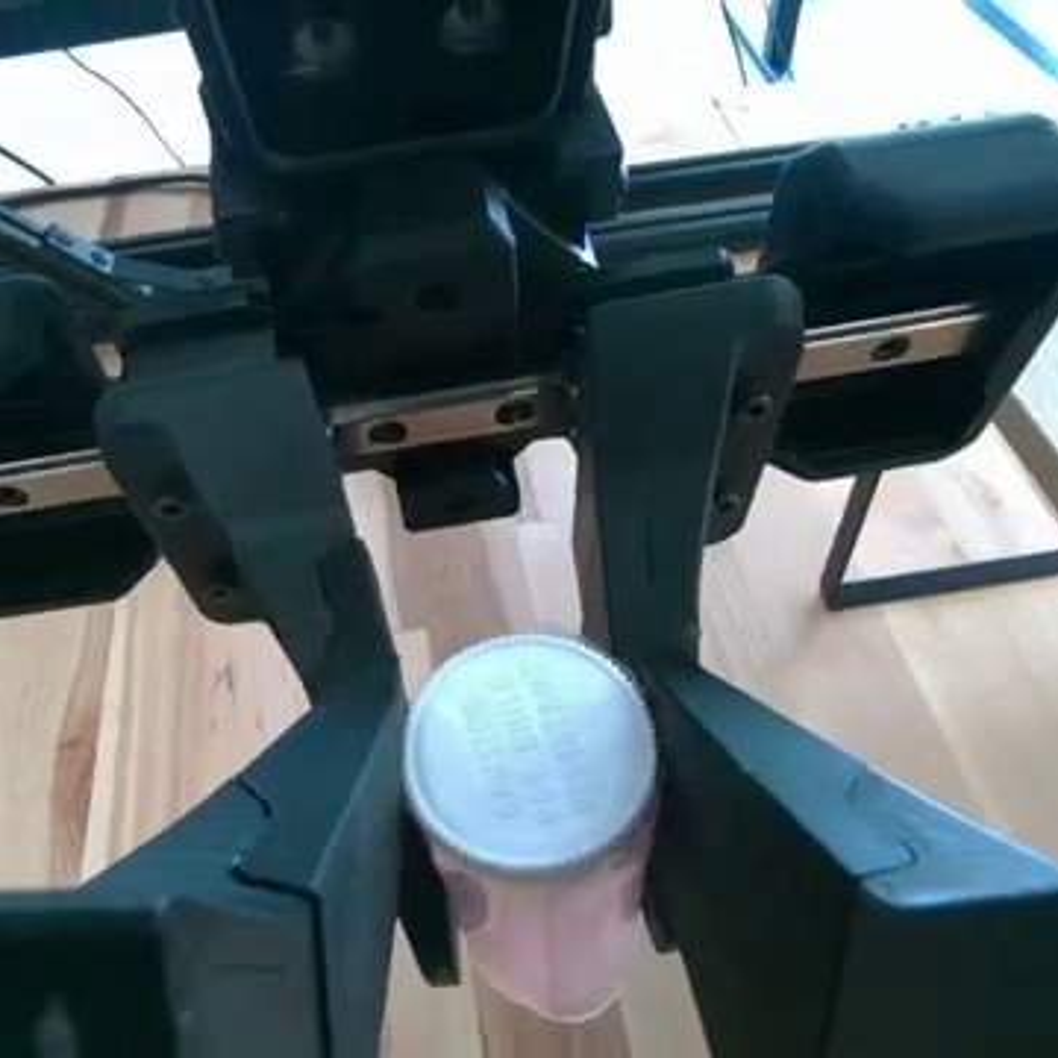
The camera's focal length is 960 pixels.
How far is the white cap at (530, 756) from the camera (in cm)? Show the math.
Physical span ≈ 2.5 cm
Endpoints: (530, 636), (530, 871)
Span in the image = 871 - 636 = 235 px
Depth = focal length × physical span / span in the image = 960 × 2.5 / 235 = 10.2 cm
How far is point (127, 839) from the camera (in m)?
0.338
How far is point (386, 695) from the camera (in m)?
0.092
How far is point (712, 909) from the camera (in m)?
0.081
